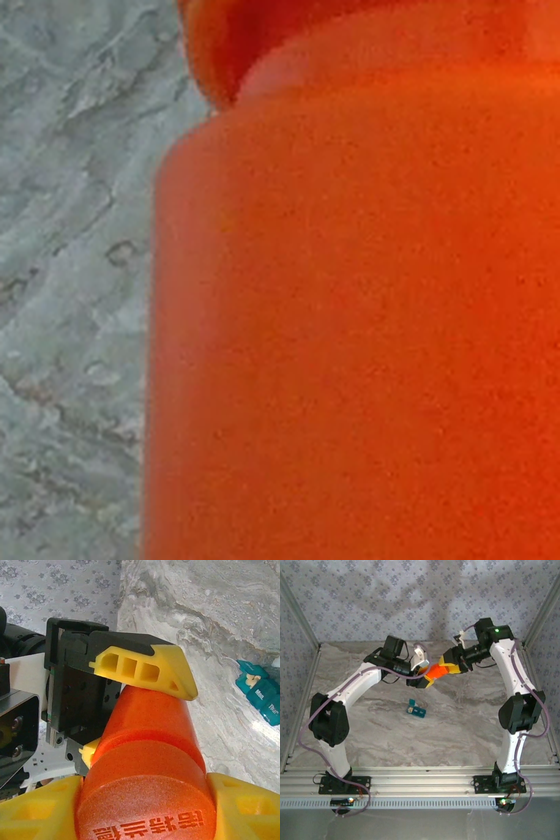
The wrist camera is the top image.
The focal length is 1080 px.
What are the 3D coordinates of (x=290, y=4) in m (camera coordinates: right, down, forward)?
(0.001, -0.015, 0.062)

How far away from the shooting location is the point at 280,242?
57mm

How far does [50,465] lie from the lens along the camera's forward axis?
1.284 feet

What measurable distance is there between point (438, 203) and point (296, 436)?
0.01m

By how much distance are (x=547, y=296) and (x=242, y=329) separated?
17mm

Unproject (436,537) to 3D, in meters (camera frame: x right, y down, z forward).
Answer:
(0.007, 0.012, 0.047)

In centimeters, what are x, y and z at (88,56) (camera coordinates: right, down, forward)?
(-8.6, -10.4, 55.4)

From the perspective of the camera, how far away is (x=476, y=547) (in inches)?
1.84

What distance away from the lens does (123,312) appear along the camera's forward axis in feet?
1.44

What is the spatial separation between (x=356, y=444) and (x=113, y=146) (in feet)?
1.53

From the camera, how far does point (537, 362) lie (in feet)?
0.16

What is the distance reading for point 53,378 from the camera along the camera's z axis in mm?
418

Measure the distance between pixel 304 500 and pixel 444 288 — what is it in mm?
12

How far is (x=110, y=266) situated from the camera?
0.46m

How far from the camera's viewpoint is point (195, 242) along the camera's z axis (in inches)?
2.50

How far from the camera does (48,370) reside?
42.1 cm

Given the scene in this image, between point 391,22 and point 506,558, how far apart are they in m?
0.03
